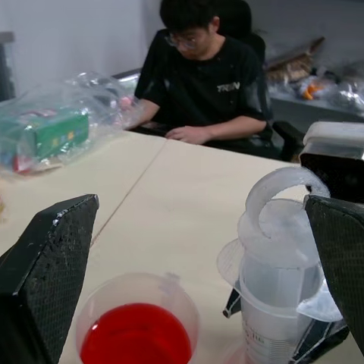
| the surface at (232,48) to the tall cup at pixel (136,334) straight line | 103.4 centimeters |
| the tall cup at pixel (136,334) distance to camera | 25.0 centimeters |
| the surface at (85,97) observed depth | 64.4 centimeters |
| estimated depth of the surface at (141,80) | 119.5 centimeters |
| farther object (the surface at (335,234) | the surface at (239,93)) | The surface at (239,93) |
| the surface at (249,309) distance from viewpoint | 16.6 centimeters |
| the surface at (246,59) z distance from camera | 105.4 centimeters |
